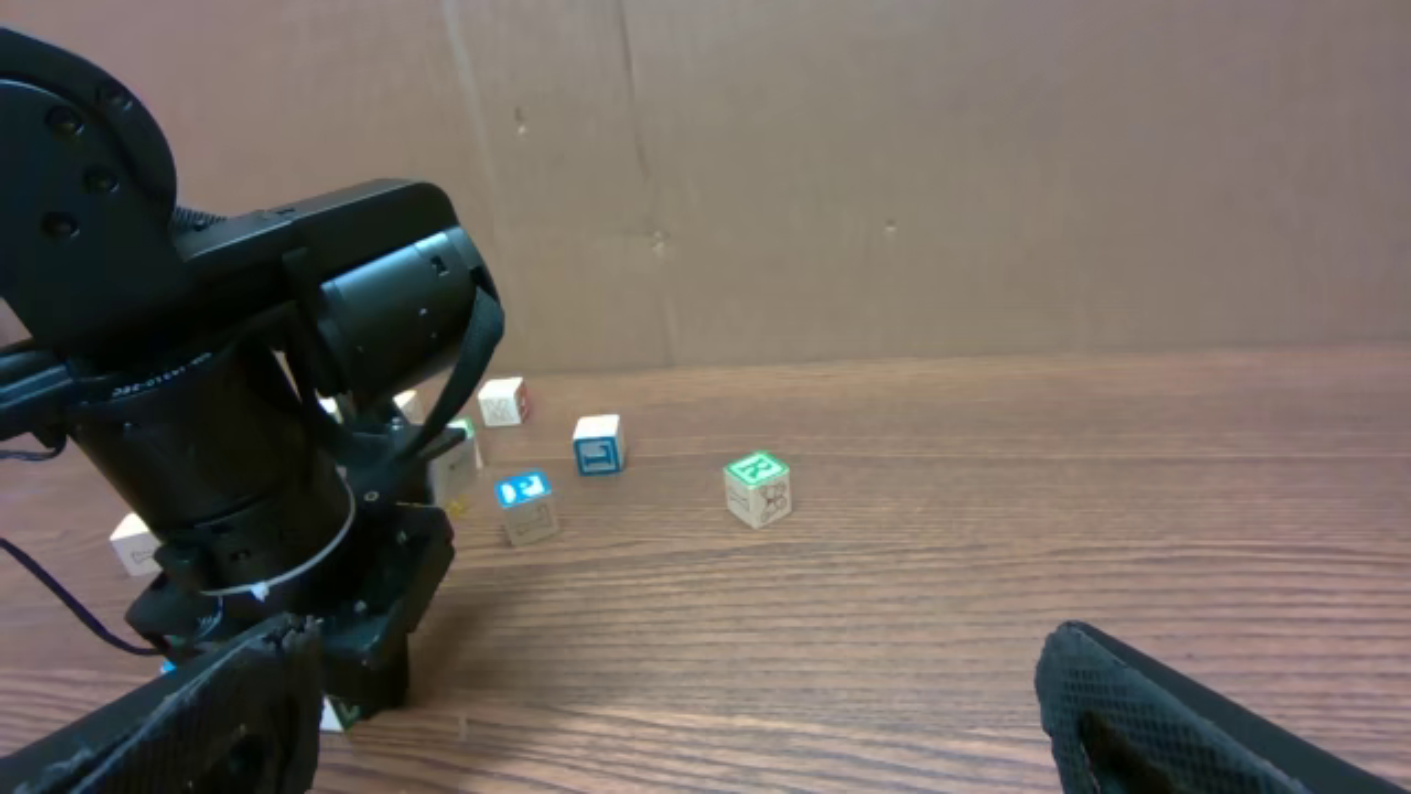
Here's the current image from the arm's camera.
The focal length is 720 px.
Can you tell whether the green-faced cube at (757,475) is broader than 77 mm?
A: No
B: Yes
A
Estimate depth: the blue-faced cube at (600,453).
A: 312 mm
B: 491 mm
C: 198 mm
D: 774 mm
B
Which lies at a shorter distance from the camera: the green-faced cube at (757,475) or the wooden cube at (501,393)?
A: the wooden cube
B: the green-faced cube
B
